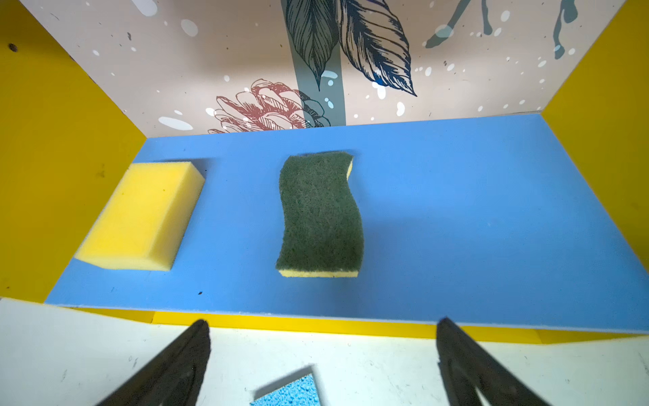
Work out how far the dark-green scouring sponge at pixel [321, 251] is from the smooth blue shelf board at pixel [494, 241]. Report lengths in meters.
0.143

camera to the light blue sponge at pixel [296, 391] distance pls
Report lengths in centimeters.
25.5

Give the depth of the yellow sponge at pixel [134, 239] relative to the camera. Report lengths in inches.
7.8

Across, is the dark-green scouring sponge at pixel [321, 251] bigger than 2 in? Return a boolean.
True

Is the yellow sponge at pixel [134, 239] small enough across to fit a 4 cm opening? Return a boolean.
False

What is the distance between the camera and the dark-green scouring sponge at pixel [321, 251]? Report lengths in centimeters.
18.2

